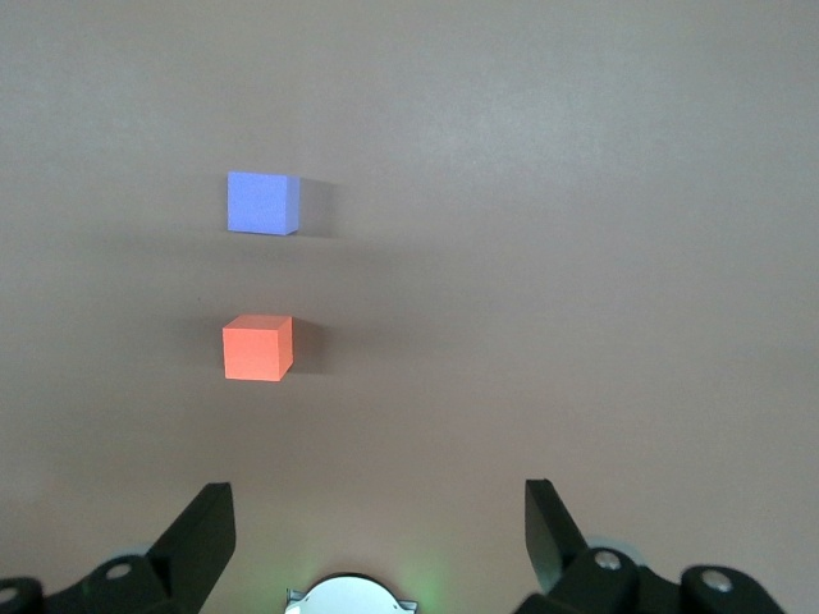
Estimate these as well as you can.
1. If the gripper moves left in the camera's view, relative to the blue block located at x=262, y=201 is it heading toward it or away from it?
toward it
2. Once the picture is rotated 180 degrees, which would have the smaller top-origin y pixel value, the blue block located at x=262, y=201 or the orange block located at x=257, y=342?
the orange block
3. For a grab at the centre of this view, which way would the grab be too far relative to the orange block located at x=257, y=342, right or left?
right
